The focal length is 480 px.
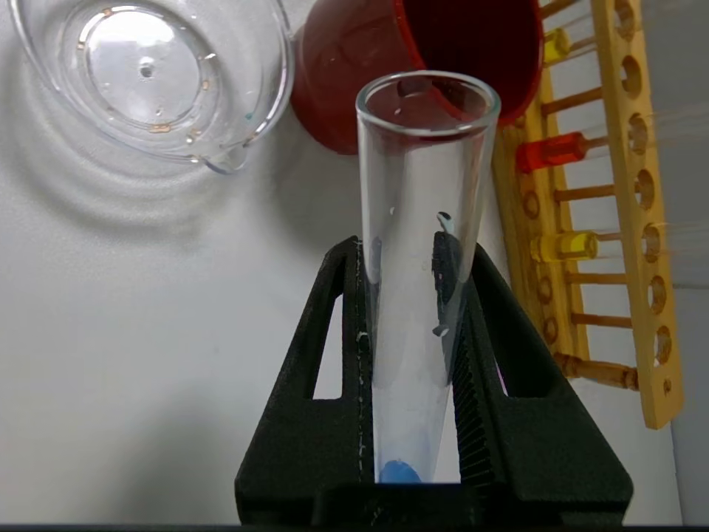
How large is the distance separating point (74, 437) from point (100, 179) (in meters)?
0.095

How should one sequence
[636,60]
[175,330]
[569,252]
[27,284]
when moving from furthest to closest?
1. [569,252]
2. [636,60]
3. [175,330]
4. [27,284]

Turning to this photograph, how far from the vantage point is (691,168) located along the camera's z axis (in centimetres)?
41.1

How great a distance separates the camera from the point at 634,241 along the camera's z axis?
0.252 meters

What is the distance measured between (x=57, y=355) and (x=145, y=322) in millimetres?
31

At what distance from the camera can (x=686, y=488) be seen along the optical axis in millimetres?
479

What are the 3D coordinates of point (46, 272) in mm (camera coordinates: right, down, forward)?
(-109, 2, 172)

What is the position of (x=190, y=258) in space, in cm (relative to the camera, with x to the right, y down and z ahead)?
(-6.8, -0.3, 20.2)

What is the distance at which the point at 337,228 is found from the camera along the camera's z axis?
0.246 metres

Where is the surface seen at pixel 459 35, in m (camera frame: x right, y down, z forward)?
(0.047, -0.103, 0.214)

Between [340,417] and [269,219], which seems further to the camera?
[269,219]

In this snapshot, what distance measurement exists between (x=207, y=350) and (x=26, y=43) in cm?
12.8

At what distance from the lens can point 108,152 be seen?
0.606ft

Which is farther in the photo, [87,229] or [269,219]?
[269,219]

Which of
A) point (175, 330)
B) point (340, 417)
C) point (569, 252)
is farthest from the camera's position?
point (569, 252)

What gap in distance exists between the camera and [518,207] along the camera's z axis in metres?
0.310

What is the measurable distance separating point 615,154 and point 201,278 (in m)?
0.216

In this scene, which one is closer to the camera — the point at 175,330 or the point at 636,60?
the point at 175,330

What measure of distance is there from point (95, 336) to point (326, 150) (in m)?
0.133

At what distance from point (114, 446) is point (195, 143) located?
12.4 centimetres

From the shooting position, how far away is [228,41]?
0.213 metres

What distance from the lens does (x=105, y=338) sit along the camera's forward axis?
0.599 feet

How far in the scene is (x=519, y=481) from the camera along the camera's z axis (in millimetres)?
102
